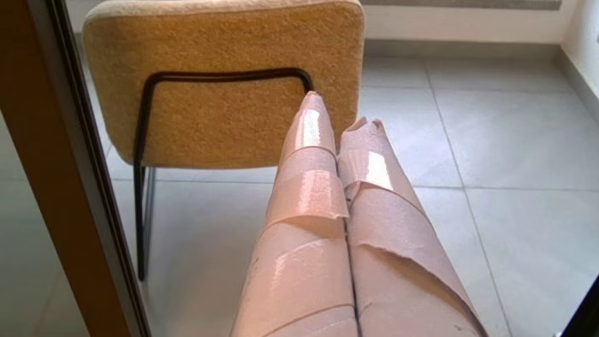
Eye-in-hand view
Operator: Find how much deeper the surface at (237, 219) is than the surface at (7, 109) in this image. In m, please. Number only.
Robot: 0.93
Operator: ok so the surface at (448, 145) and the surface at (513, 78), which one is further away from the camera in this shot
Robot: surface at (513, 78)
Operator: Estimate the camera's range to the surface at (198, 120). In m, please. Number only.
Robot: 1.15
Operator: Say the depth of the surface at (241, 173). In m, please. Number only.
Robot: 1.80
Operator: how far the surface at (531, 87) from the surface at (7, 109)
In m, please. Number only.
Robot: 2.03
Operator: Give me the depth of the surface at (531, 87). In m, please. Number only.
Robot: 2.24
